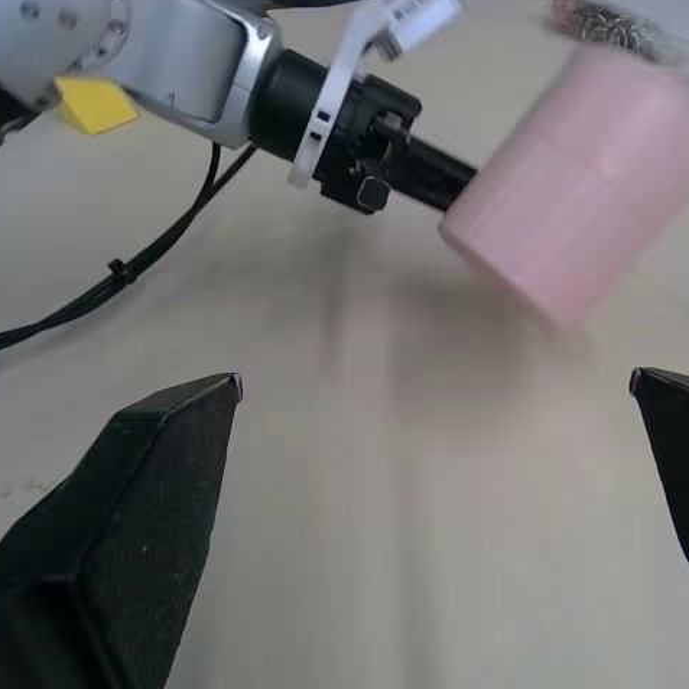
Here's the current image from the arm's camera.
(1) What's the distance from my viewpoint to the mug? Measure in cm.
Solution: Around 20.8 cm
(2) How wide is the mug from the gripper's point of view? Measure in cm.
Solution: Around 9.3 cm
